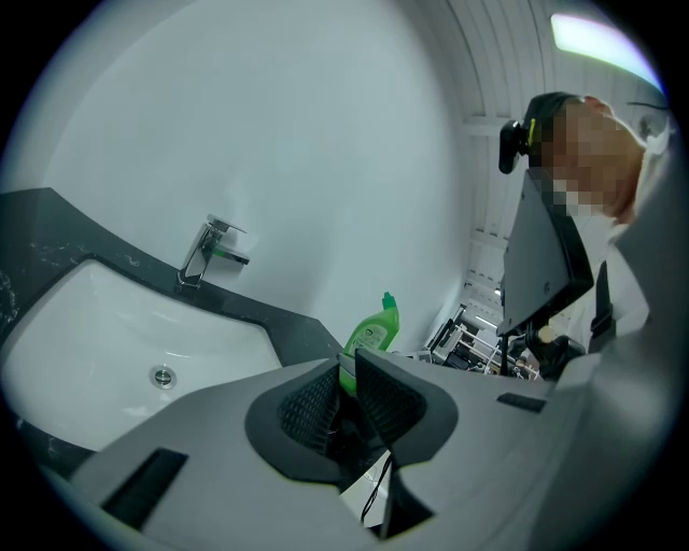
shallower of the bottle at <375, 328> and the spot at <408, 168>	bottle at <375, 328>
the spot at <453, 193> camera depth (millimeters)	1156
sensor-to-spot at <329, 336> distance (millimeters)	590
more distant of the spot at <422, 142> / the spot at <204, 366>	spot at <422, 142>
